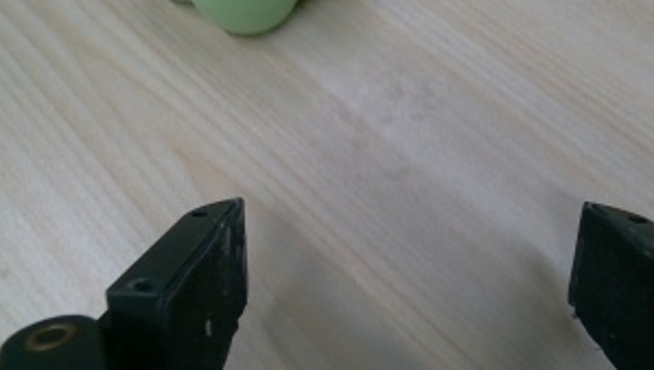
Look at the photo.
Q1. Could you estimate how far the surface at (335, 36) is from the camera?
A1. approximately 13.7 centimeters

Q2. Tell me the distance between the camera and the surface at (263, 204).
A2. approximately 12.4 centimeters

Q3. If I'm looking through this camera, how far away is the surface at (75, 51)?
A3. approximately 14.6 centimeters

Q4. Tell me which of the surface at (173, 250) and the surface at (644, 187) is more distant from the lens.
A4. the surface at (644, 187)

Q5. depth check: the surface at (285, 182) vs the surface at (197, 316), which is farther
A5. the surface at (285, 182)

